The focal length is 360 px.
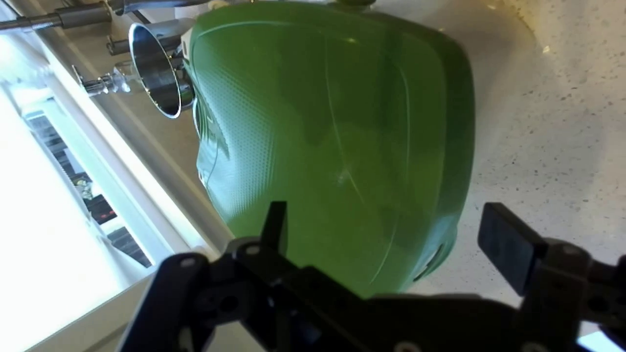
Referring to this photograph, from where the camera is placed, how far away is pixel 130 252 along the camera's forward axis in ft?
2.573

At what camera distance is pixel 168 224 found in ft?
2.592

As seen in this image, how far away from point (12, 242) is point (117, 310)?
0.277 m

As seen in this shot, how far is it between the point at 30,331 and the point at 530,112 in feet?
2.632

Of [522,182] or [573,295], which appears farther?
[522,182]

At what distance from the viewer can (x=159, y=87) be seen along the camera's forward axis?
0.700 m

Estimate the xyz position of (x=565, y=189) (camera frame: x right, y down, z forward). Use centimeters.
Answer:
(24.4, 1.2, 35.1)

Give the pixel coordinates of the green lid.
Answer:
(337,142)

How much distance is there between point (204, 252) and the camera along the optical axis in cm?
70.4

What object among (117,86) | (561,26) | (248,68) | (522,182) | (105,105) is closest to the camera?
(248,68)

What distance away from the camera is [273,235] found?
5.05 inches

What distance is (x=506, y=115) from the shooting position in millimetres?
358

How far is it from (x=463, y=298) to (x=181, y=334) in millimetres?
73

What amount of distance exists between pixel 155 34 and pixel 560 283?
2.190 feet

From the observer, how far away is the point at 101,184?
2.839 feet

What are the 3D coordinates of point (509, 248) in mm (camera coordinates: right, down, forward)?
(74, 27, 136)

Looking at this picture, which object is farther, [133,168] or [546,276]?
[133,168]

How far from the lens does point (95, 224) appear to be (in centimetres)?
72.9
